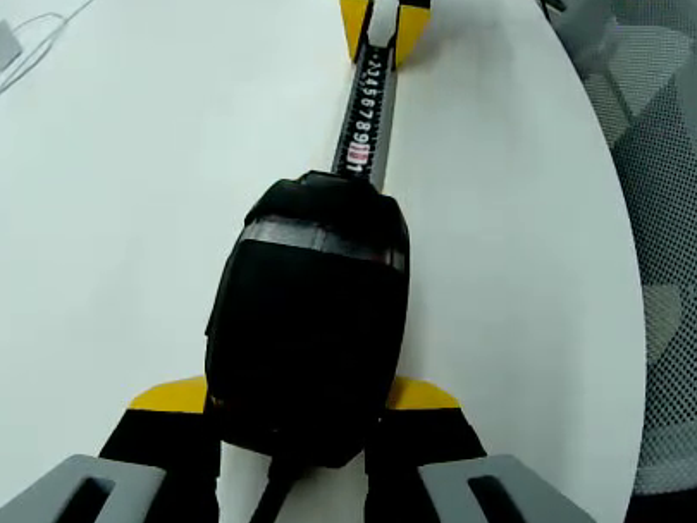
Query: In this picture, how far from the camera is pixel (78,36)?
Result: 26.0 centimeters.
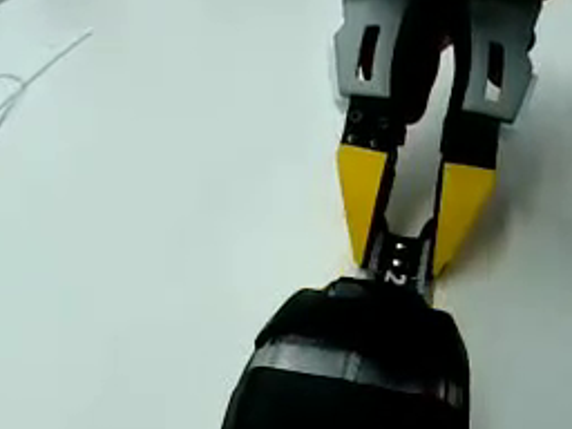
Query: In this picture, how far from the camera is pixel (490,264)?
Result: 20.0 centimeters.
